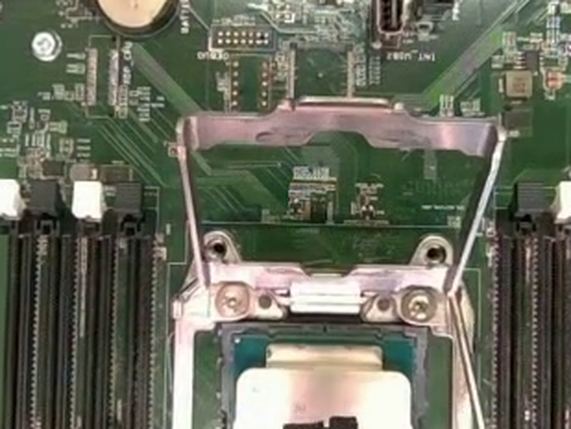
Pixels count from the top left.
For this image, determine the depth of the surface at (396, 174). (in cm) ~18.9 centimeters
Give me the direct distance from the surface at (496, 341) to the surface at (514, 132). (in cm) ~5.3 centimeters
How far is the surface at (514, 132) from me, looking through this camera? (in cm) ~18.9 centimeters
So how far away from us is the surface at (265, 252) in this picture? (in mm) ~190 millimeters
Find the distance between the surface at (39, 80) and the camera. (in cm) ~19.0 centimeters
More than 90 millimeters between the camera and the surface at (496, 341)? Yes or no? yes
